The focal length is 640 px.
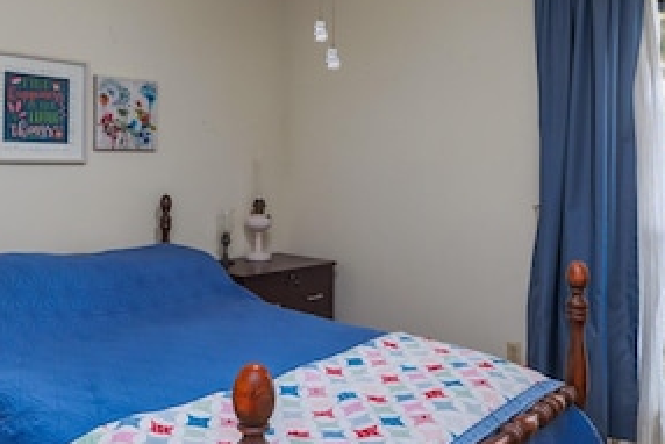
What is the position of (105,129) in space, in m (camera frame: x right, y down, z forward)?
(-1.18, -0.49, 3.21)

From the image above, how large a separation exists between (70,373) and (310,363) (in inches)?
30.1

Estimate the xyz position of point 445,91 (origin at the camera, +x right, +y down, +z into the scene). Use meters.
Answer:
(0.60, -0.73, 3.56)

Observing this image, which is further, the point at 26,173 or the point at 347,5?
the point at 347,5

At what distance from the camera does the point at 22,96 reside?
286 cm

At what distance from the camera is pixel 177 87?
3556 millimetres

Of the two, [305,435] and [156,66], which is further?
[156,66]

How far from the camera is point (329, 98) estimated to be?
4042mm

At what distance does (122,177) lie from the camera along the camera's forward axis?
3333mm

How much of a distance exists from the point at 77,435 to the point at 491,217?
2.45 metres

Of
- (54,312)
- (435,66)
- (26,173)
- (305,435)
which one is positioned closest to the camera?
(305,435)

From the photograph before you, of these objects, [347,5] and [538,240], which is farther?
[347,5]

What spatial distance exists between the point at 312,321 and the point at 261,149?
65.9 inches

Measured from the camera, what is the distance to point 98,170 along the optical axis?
127 inches

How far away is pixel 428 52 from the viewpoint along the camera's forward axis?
360cm

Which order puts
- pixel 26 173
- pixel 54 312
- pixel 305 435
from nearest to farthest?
1. pixel 305 435
2. pixel 54 312
3. pixel 26 173

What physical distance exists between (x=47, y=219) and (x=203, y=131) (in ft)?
3.49

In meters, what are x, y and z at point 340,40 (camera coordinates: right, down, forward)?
(0.04, -1.14, 3.96)

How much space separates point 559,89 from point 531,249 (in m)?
0.80

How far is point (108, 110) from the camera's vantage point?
10.5 feet

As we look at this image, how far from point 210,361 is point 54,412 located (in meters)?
0.60

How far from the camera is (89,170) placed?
3.18m

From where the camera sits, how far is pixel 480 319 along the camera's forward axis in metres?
3.54
